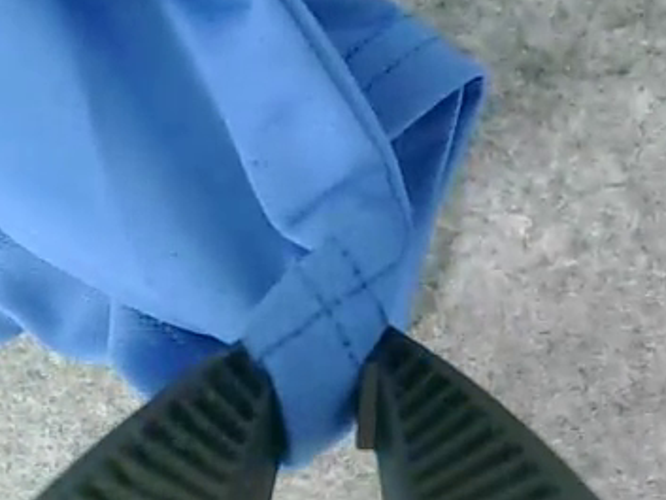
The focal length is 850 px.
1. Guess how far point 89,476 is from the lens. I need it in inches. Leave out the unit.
3.8
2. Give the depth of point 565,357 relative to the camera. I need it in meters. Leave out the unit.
0.208
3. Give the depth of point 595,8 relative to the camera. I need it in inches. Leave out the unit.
6.7
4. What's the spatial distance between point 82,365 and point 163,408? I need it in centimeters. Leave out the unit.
11.7
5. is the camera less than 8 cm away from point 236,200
No.
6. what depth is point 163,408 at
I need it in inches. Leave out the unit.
4.3
